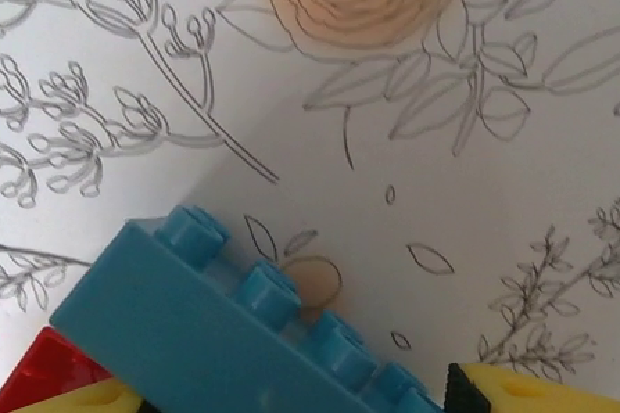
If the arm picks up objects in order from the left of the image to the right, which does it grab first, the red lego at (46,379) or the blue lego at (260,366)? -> the red lego
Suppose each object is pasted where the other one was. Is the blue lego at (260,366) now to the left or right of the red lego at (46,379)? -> left
